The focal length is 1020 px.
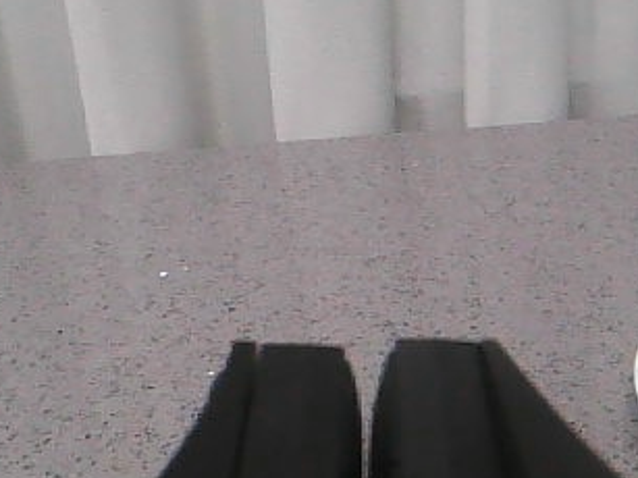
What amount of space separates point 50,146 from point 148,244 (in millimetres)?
219

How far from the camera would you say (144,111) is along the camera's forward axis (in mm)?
724

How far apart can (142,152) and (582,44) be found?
32.3cm

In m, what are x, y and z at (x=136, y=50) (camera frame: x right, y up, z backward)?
(-0.126, 0.130, -0.706)

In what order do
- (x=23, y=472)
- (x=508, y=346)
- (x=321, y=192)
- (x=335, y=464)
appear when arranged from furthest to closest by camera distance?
(x=321, y=192) → (x=508, y=346) → (x=23, y=472) → (x=335, y=464)

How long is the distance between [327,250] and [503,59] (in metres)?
0.228

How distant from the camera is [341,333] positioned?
18.74 inches

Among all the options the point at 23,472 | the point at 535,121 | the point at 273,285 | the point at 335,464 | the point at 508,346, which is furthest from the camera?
the point at 535,121

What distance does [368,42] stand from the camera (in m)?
0.699

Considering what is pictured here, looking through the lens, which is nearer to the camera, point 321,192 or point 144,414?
point 144,414

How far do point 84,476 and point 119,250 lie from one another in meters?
0.201

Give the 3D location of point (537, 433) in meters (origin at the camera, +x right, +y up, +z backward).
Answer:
(0.020, -0.018, -0.093)

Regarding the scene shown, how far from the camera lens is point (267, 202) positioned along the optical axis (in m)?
0.623

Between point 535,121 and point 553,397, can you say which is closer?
point 553,397

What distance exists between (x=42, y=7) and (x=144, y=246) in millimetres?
236

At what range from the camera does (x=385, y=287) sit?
510 mm

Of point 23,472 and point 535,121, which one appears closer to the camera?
point 23,472

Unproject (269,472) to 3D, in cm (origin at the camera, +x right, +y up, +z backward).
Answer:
(-0.4, -2.0, -9.1)

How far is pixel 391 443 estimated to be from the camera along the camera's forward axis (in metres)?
0.099

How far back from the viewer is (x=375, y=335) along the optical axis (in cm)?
47.1

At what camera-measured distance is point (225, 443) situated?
0.094m

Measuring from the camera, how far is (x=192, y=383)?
45.2 centimetres
